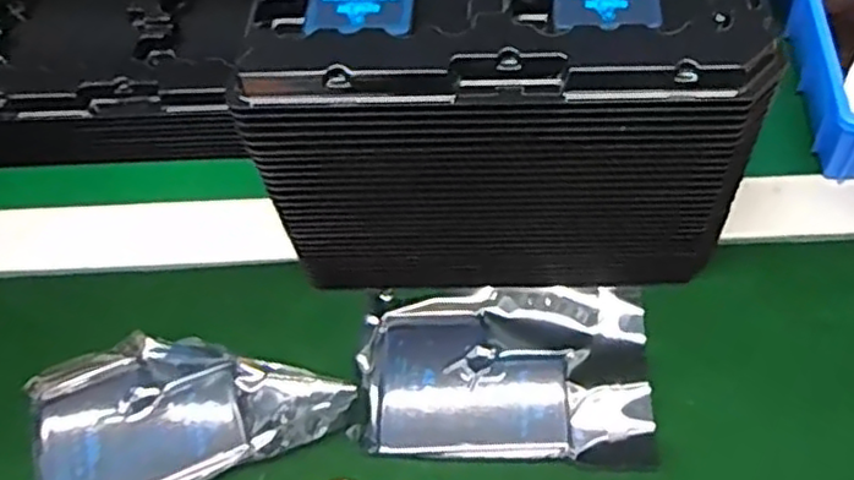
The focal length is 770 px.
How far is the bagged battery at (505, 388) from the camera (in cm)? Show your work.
Opposite edges: (358, 376), (649, 378)
Physical span ≈ 14.6 cm
Span in pixels = sqrt((649 - 358)^2 + (378 - 376)^2) = 291 px
Depth = focal length * physical span / span in pixels = 770 * 14.6 / 291 = 38.6 cm
